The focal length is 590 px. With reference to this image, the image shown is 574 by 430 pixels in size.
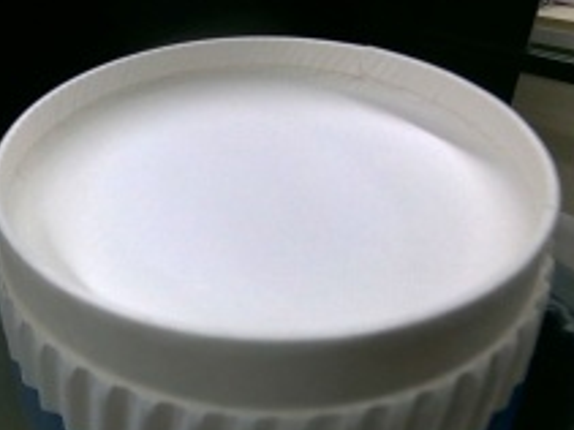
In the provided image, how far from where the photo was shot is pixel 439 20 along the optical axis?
139.5 centimetres

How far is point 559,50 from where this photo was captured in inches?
56.62

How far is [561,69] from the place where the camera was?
1236 millimetres

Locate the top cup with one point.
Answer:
[273,289]

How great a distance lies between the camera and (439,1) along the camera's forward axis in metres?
1.38

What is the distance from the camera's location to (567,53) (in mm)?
1367

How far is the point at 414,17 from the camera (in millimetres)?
1428

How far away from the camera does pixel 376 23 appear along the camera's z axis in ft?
4.90
